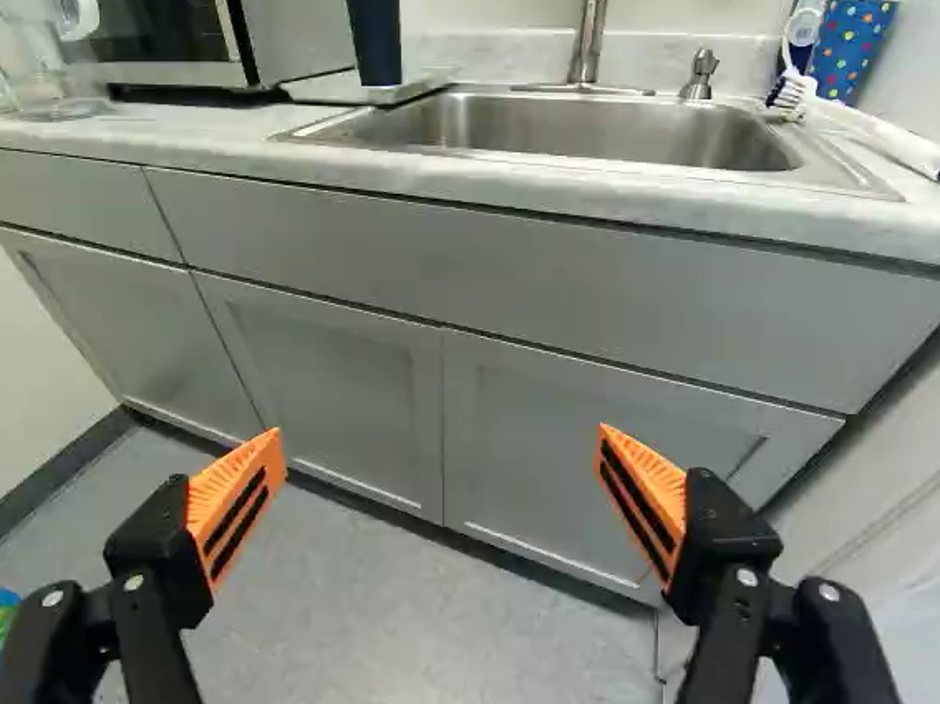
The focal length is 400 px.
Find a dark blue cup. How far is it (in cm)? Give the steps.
Location: (375, 27)
Opposite edges: (352, 28), (400, 26)
Apparent size = sqrt((400 - 352)^2 + (28 - 26)^2) = 48 px
True size: about 7.6 cm
Distance from the camera = focal length * true size / apparent size = 400 * 7.6 / 48 = 63.3 cm
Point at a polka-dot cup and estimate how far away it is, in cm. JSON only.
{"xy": [851, 50], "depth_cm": 52.6}
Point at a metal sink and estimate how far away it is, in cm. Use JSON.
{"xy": [586, 131], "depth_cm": 72.6}
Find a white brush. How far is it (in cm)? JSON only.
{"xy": [881, 136], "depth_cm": 40.6}
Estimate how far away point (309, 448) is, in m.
0.913
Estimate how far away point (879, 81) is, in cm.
53.5
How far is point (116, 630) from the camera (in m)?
0.093
